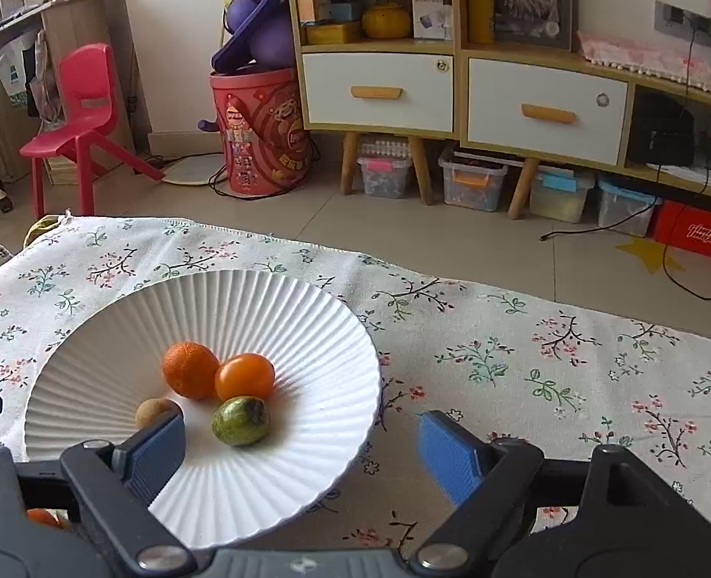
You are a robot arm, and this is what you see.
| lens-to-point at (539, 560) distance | 5.3 centimetres |
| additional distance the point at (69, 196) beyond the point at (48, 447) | 121.6 centimetres |
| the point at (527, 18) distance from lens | 102.3 centimetres |
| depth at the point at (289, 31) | 105.0 centimetres |
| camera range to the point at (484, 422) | 27.8 centimetres |
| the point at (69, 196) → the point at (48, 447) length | 153.0 centimetres |
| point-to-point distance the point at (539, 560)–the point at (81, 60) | 161.1 centimetres |
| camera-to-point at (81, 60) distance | 117.9 centimetres |
